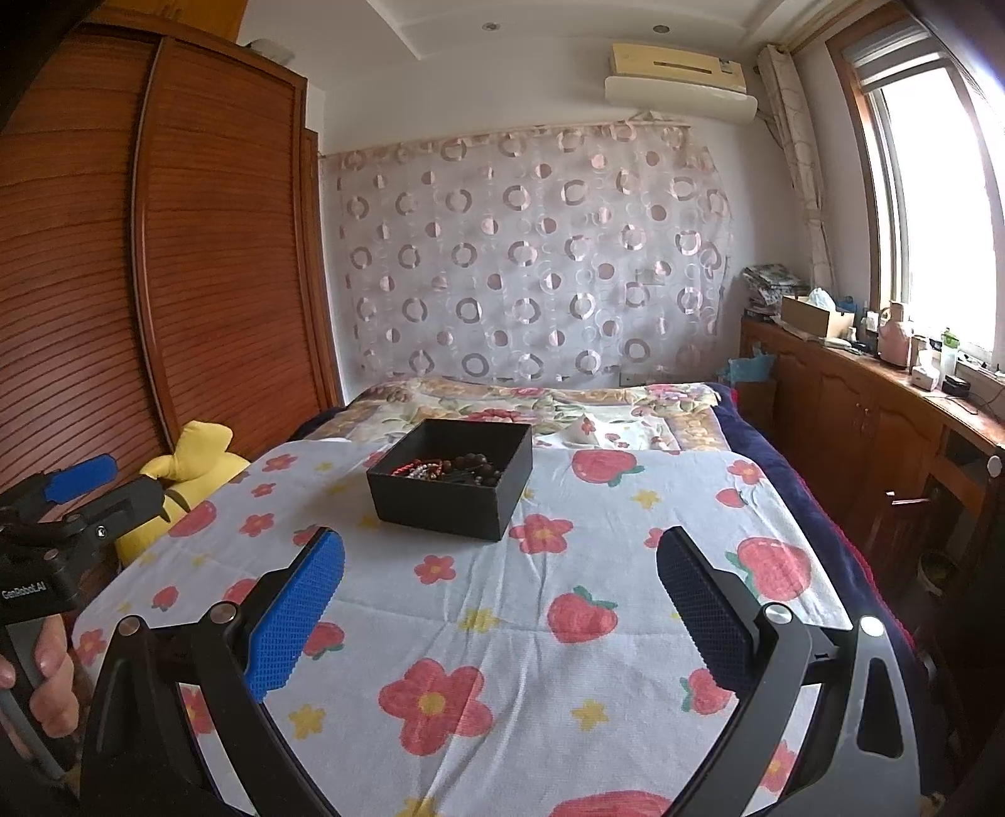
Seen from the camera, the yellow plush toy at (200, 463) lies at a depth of 0.607 m.
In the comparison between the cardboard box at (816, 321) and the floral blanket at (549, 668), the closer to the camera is the floral blanket.
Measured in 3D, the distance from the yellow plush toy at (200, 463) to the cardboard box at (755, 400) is 2.078 m.
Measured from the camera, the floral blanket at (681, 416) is 1.160 m away.
